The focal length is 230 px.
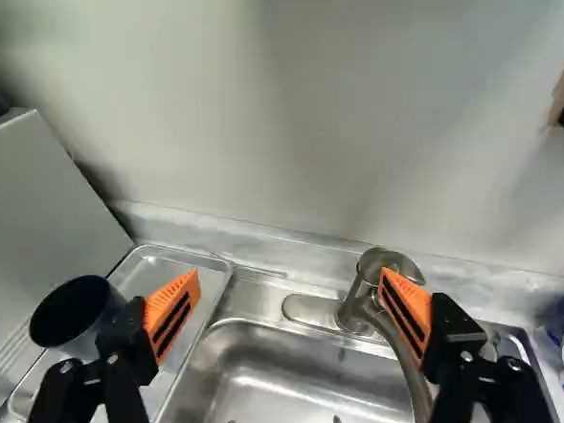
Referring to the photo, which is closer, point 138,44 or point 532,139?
point 532,139

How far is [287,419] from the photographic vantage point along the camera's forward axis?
1.475 ft

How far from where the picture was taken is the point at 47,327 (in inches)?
10.46

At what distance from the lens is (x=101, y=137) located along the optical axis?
0.409 metres

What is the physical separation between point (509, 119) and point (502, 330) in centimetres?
37.7

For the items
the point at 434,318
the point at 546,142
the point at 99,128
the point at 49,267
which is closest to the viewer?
the point at 434,318

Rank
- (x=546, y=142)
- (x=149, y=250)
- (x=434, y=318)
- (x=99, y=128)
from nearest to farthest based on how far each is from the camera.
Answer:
(x=434, y=318), (x=546, y=142), (x=99, y=128), (x=149, y=250)

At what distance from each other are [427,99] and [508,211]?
0.693 feet

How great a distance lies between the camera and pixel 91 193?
39.9 centimetres

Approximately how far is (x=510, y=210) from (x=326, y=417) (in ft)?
1.661

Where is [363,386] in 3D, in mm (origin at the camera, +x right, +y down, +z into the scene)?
(167, 359, 447)

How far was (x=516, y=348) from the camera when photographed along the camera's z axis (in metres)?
0.360

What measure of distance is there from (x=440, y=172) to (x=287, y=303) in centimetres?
32.9

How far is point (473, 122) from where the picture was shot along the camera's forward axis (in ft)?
0.827

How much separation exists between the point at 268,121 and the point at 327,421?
579 millimetres

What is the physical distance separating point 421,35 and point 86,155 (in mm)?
561

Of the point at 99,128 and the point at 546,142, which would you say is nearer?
the point at 546,142

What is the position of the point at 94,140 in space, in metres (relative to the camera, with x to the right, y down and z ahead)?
(-0.334, -0.126, 0.417)

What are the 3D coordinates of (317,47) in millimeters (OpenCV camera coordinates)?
(37, -171, 245)

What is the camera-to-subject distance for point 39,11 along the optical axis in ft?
0.946

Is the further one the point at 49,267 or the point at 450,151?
the point at 49,267

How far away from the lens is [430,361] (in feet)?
0.364

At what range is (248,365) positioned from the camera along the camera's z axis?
0.499 m
